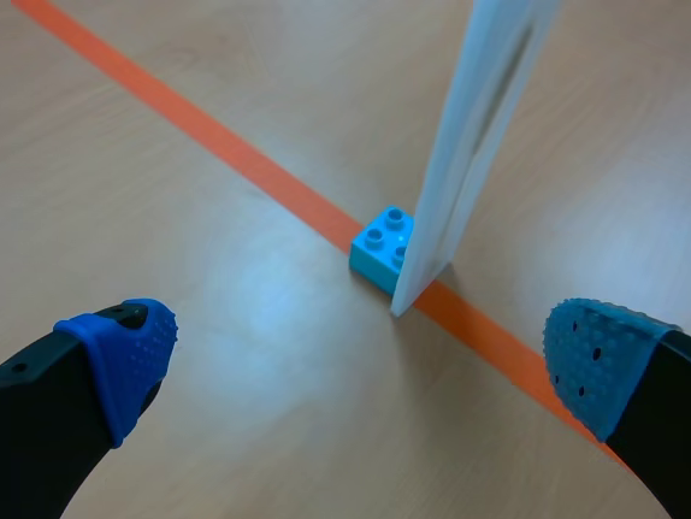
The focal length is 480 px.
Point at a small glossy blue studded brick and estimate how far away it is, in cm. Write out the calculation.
Location: (382, 247)
Opposite edges: (369, 280), (390, 206)
Apparent size = sqrt((390 - 369)^2 + (280 - 206)^2) = 77 px
Real size: about 3.6 cm
Depth = focal length * real size / apparent size = 480 * 3.6 / 77 = 22.4 cm
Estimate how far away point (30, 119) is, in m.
0.262
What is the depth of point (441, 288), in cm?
22.3
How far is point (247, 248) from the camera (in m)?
0.229
